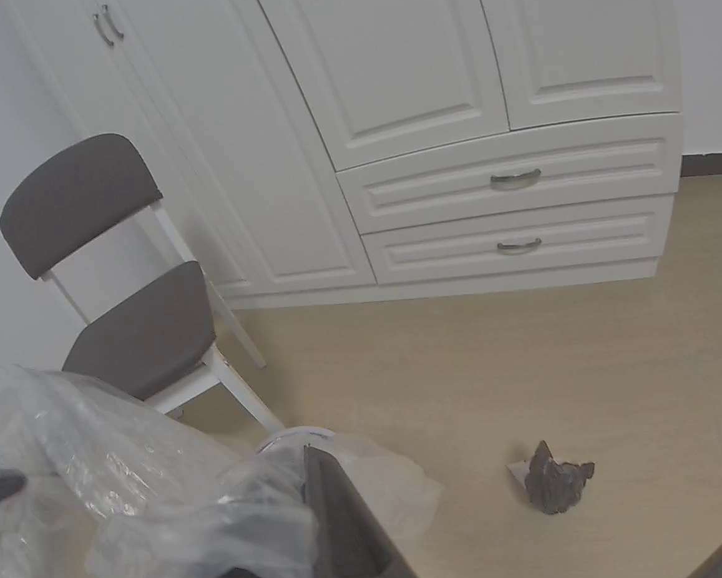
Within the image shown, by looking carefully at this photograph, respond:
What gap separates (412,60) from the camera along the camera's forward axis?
0.56 meters

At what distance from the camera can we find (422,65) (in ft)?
1.85

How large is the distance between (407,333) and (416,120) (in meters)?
0.55

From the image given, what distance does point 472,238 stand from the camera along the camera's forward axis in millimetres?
813

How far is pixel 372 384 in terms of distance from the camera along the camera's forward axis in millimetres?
819

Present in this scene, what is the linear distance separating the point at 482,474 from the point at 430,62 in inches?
31.24

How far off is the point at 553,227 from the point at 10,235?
1.26m

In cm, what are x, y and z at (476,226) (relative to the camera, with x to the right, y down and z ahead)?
(28.6, -15.1, 78.7)

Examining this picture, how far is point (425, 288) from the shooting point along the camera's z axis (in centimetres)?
96.7

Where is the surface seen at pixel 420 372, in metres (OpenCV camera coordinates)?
(0.151, 0.207, 0.805)

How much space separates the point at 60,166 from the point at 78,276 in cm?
66.2

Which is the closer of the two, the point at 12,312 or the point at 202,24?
the point at 202,24

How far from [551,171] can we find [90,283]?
150.2 cm

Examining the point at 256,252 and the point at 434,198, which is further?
the point at 256,252

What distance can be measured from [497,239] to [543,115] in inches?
12.30

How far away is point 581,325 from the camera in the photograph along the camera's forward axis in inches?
29.60

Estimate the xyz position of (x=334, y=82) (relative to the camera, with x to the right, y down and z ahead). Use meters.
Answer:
(-0.041, -0.433, 0.612)

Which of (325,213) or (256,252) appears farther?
(256,252)

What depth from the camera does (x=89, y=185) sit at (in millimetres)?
518

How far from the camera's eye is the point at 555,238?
0.76 meters

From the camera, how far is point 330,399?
81.7cm
